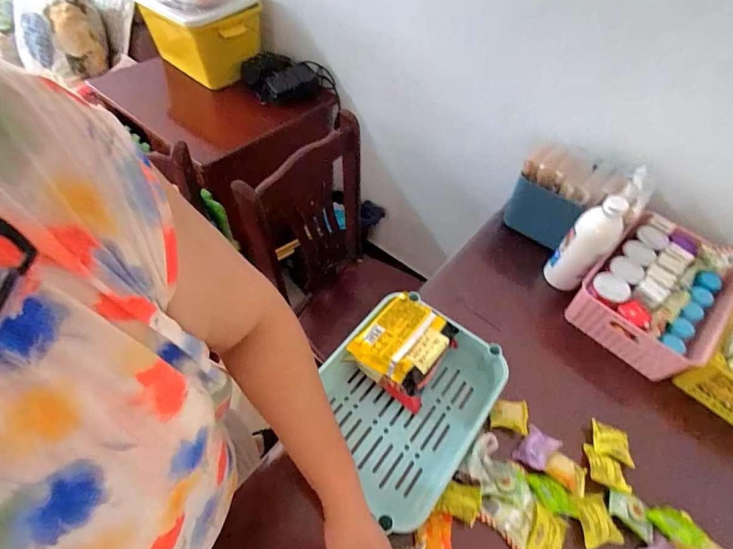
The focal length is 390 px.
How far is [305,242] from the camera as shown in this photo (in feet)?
4.16

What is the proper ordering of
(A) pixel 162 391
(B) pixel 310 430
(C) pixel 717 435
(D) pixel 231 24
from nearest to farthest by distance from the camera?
(A) pixel 162 391 < (B) pixel 310 430 < (C) pixel 717 435 < (D) pixel 231 24

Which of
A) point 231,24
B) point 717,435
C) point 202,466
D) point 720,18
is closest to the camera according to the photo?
point 202,466

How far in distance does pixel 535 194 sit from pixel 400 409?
0.55m

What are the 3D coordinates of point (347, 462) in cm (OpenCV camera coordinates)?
(-2.0, 20.9, 43.2)

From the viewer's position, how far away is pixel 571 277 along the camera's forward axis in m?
0.84

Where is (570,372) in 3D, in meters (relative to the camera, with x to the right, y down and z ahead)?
(0.458, 0.220, 0.866)

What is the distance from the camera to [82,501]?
236mm

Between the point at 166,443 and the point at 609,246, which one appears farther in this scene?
the point at 609,246

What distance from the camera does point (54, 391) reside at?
0.21m

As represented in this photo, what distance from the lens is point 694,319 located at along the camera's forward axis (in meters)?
0.75

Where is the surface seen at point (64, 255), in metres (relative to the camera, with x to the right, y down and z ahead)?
(-0.152, -0.010, 0.199)

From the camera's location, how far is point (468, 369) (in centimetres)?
73.8

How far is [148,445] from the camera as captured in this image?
257 mm

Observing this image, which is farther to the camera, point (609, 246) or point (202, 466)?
point (609, 246)

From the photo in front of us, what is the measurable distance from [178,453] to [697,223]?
112.8cm

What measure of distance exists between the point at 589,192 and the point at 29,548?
948 mm

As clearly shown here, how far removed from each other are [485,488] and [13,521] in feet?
1.81

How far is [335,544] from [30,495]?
30.0 cm

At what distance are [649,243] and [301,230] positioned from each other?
920 millimetres

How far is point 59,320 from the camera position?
204mm

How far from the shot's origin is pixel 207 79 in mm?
1335
